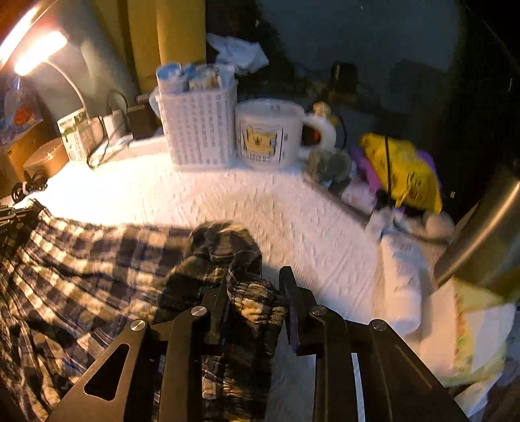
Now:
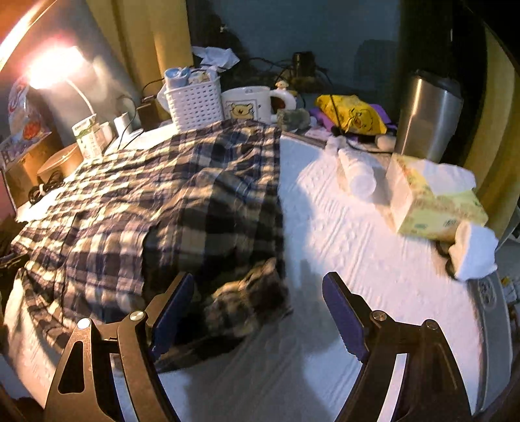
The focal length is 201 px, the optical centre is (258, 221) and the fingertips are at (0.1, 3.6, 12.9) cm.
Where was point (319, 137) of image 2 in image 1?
[360, 205]
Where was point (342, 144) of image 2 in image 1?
[387, 224]
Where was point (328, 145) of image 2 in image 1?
[371, 226]
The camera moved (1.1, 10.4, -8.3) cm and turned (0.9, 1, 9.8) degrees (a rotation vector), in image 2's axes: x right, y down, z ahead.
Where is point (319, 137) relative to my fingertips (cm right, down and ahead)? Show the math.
In image 1: (360, 205)
Lens distortion: too large to triangulate
Depth ~ 30.2 cm
Right of the camera ~ 10.2 cm
Down from the camera ~ -14.1 cm
Offset = (right, down, depth) - fingertips = (10.2, -14.1, 30.2) - (0.1, 3.6, 12.9) = (10.1, -17.7, 17.3) cm
Between the fingers? no
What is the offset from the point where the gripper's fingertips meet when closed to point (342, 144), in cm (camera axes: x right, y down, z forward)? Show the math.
In image 1: (387, 224)
Lens distortion: too large to triangulate
Depth ~ 28.2 cm
Right of the camera ~ 13.4 cm
Down from the camera ~ -12.2 cm
Offset = (right, down, depth) - fingertips = (13.4, -12.2, 28.2) - (0.1, 3.6, 12.9) = (13.3, -15.8, 15.3) cm
Between the fingers? no
